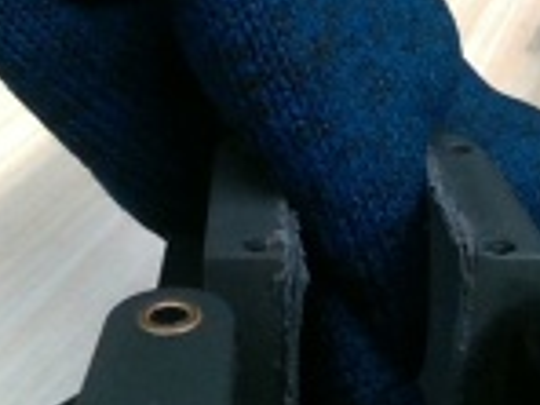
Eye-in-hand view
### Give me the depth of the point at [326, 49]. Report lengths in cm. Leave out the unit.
9.0

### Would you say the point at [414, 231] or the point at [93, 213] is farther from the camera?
point at [93, 213]

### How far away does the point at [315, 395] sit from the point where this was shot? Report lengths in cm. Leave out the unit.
9.6

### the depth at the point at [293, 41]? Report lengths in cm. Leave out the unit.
8.7

